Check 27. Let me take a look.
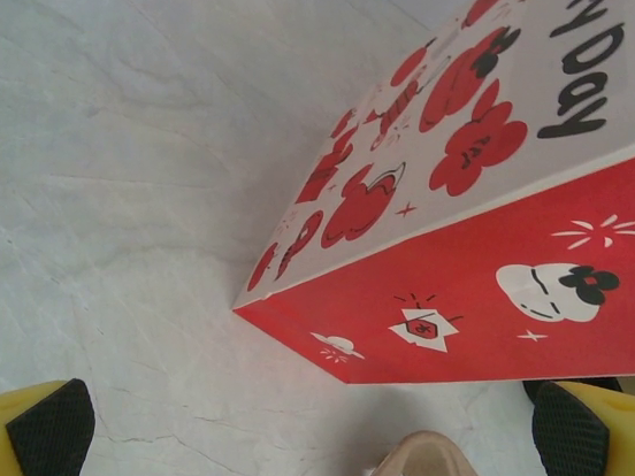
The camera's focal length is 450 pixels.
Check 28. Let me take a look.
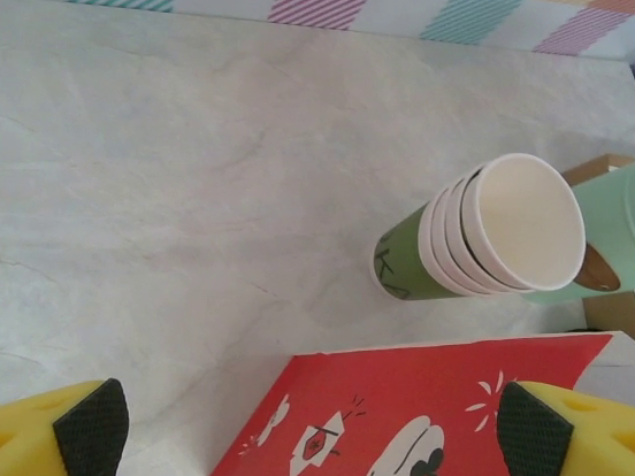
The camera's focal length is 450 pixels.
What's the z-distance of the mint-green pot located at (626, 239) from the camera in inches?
13.8 inches

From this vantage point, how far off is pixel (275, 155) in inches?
15.7 inches

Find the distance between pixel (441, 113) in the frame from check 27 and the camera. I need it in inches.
8.0 inches

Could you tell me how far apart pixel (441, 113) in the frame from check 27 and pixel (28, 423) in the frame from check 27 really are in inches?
7.3 inches

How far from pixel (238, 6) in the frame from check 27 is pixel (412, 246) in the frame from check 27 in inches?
12.3 inches

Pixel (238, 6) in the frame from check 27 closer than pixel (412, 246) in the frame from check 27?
No

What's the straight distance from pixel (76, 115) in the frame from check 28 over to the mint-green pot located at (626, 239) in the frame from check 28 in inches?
17.1 inches

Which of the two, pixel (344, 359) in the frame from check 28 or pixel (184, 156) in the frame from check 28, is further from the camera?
Pixel (184, 156) in the frame from check 28

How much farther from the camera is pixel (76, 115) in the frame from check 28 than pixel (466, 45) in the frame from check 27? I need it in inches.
4.5 inches

